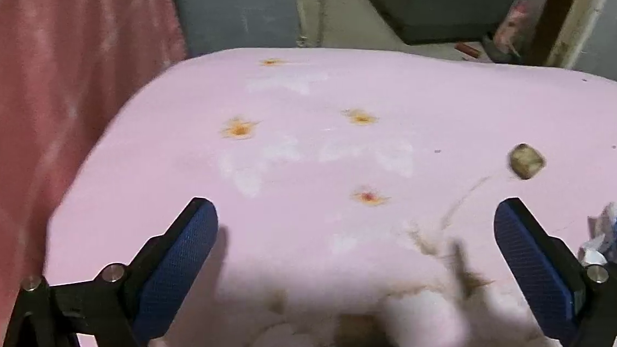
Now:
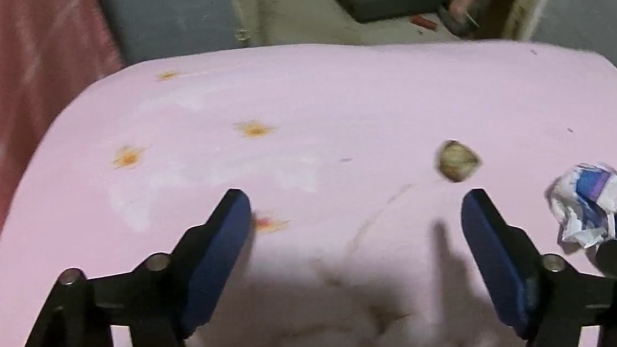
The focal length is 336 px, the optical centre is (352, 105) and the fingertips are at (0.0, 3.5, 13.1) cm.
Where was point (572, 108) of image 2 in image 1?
out of view
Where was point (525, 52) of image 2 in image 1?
[578, 79]
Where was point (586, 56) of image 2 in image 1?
out of view
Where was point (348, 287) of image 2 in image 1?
[441, 256]
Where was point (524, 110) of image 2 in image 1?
[579, 126]
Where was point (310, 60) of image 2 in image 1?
[403, 64]
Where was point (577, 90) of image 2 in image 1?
out of view
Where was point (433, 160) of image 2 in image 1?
[506, 159]
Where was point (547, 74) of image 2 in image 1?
[597, 98]
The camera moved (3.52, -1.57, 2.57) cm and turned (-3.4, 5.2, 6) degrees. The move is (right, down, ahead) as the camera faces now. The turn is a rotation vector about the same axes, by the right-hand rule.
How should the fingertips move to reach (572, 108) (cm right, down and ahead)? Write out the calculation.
In image 1: out of view, so can't triangulate
Depth ~ 18.7 cm
Right of the camera ~ 14.5 cm
Down from the camera ~ 0.2 cm
Offset = (right, down, depth) - fingertips = (14.5, 0.2, 18.7) - (0.0, 3.5, 13.1) = (14.5, -3.3, 5.6) cm
Between the fingers? no
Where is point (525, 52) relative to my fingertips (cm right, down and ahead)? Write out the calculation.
In image 1: (578, 79)
Lens distortion: too large to triangulate
Depth ~ 22.8 cm
Right of the camera ~ 13.1 cm
Down from the camera ~ -4.0 cm
Offset = (right, down, depth) - fingertips = (13.1, -4.0, 22.8) - (0.0, 3.5, 13.1) = (13.1, -7.5, 9.7) cm
Between the fingers? no
